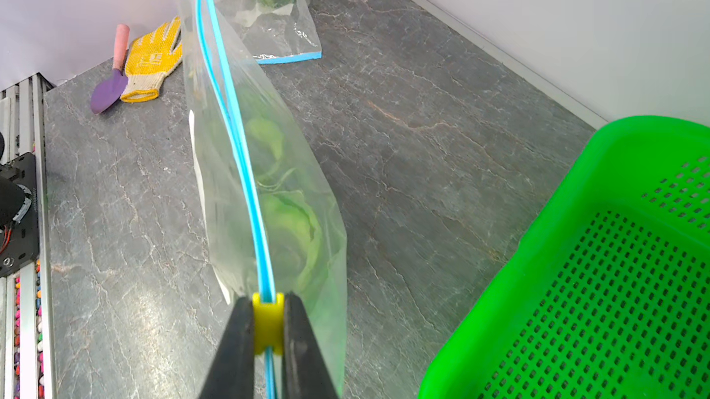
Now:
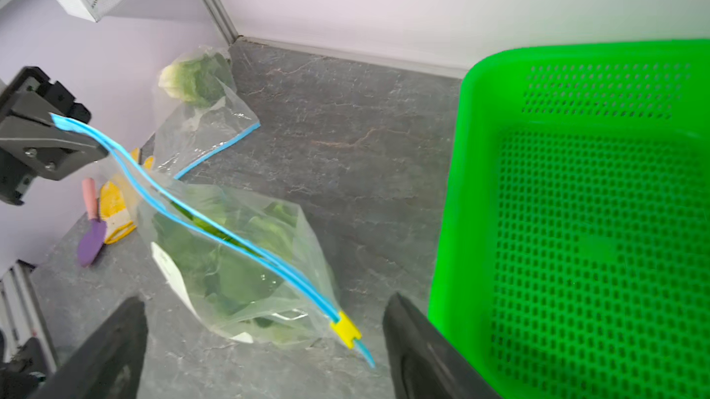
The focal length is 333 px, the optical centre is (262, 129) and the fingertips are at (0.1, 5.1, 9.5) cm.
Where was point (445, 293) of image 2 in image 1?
[463, 353]
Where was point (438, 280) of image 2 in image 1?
[460, 335]
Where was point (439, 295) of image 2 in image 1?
[455, 351]
